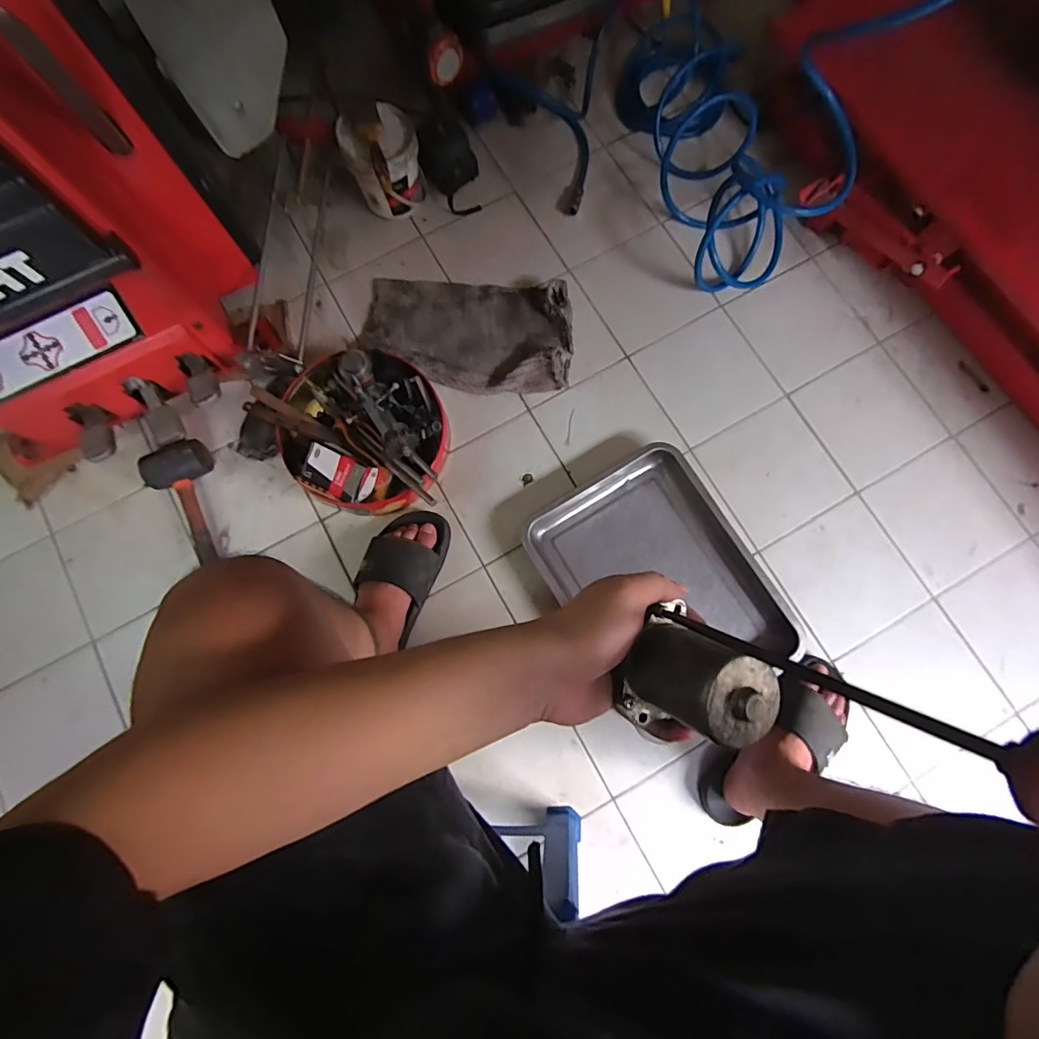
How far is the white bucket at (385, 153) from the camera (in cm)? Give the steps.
Opposite edges: (375, 104), (412, 211)
Real size ≈ 19.8 cm
Apparent size = √((412 - 375)² + (211 - 104)²) = 113 px
Focal length ≈ 500 px
Depth = focal length · real size / apparent size = 500 · 19.8 / 113 = 87.6 cm
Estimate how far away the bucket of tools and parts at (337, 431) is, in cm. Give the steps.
Opposite edges: (248, 408), (444, 408)
Real size ≈ 31.2 cm
Apparent size = 444 - 248 = 196 px
Depth = focal length · real size / apparent size = 500 · 31.2 / 196 = 79.6 cm
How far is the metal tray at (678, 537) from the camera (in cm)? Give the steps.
Opposite edges: (647, 445), (793, 655)
Real size ≈ 40.2 cm
Apparent size = √((793 - 647)² + (655 - 445)²) = 256 px
Depth = focal length · real size / apparent size = 500 · 40.2 / 256 = 78.5 cm
